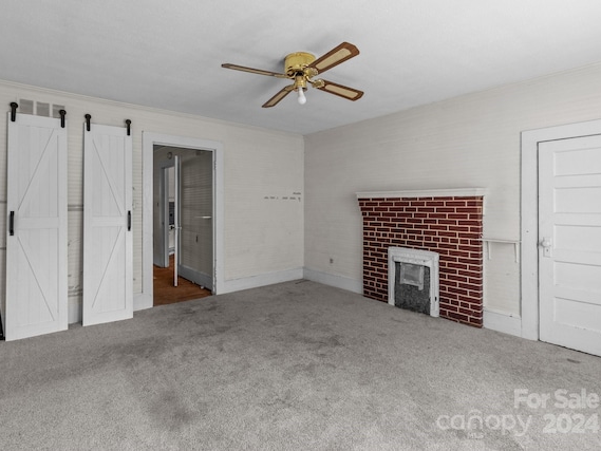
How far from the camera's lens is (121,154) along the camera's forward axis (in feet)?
12.8

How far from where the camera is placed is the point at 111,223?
380 cm

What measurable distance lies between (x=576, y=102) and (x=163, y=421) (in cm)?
421

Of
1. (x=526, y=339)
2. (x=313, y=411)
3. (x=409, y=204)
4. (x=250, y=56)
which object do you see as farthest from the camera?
(x=409, y=204)

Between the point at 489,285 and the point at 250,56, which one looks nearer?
the point at 250,56

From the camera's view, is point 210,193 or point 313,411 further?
point 210,193

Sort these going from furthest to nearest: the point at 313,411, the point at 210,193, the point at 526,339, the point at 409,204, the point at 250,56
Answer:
the point at 210,193, the point at 409,204, the point at 526,339, the point at 250,56, the point at 313,411

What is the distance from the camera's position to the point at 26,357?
2796 millimetres

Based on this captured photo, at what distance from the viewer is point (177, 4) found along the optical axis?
208 centimetres

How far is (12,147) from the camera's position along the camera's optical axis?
10.6 feet

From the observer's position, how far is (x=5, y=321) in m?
3.16

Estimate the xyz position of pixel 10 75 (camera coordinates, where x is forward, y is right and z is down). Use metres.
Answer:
(3.10, -2.79, -1.44)

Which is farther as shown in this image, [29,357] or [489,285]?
[489,285]

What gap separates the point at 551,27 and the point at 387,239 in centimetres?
277

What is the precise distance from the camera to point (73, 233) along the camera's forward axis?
12.1 ft

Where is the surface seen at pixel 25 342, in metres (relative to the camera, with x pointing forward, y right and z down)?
(3.10, -2.63, 1.12)

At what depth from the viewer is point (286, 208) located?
5.80m

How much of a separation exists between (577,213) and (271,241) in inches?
153

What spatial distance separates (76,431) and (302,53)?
299cm

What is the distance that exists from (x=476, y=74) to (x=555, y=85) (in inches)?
28.6

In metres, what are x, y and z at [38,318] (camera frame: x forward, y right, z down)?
(3.32, -2.68, 0.95)

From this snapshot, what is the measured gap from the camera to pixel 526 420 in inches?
83.8

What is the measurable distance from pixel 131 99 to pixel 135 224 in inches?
58.7
